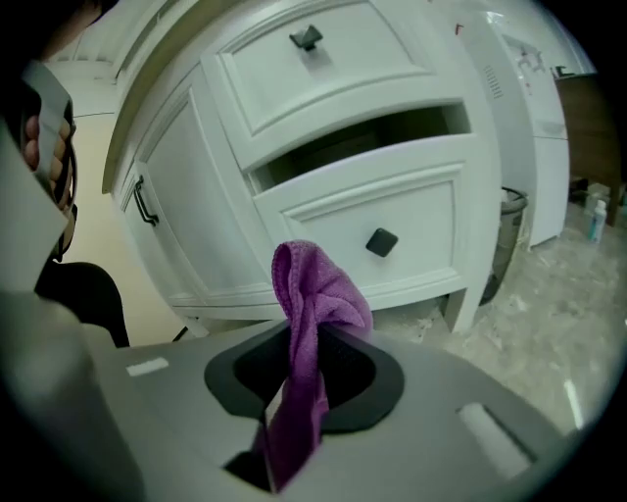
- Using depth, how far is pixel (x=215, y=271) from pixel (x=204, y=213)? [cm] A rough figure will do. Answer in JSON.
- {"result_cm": 13}
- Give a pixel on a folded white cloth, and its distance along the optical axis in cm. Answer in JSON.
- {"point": null, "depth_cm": null}
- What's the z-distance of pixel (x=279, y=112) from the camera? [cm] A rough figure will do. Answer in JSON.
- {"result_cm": 13}
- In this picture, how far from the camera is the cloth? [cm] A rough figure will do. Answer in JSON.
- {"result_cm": 10}
